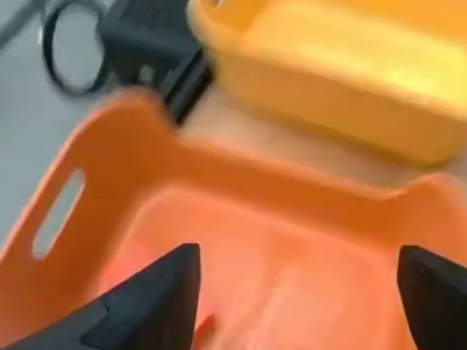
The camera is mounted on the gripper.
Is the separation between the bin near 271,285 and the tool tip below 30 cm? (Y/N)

Y

